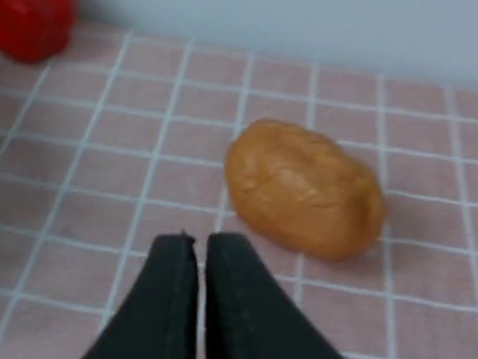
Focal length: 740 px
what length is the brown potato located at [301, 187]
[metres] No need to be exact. about 0.09 m
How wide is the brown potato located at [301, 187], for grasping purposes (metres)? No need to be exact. about 0.06 m
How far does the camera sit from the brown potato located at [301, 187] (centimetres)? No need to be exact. about 35 cm
